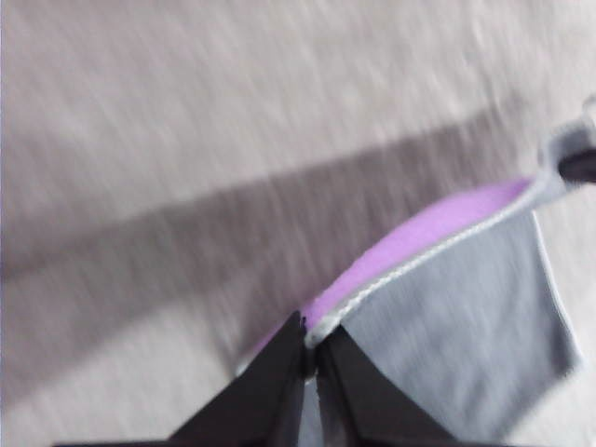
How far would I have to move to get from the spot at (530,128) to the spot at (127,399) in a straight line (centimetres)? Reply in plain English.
Roughly 30.8 cm in a straight line.

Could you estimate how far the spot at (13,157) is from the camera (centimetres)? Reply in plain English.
12.1 cm, roughly.

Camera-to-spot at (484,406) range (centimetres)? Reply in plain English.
The camera is 25.6 cm from the spot at (484,406).

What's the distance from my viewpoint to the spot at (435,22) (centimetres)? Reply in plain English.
Looks like 24.5 cm.

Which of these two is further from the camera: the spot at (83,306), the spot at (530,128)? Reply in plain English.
The spot at (530,128), I'd say.

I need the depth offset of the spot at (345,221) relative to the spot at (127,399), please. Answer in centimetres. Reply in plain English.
About 6.0 cm.

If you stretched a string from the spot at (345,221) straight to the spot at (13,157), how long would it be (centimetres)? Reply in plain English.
Looks like 12.8 cm.

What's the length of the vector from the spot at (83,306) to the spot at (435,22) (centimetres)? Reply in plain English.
It's about 23.0 cm.

